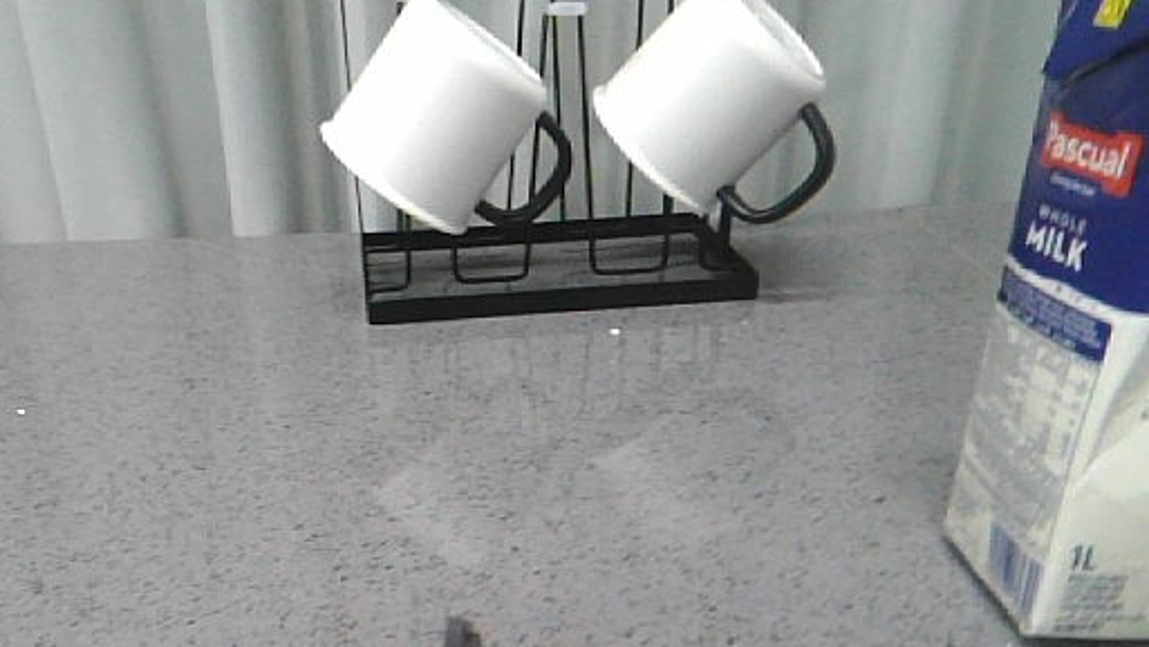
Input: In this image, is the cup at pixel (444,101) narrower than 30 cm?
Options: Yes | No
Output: Yes
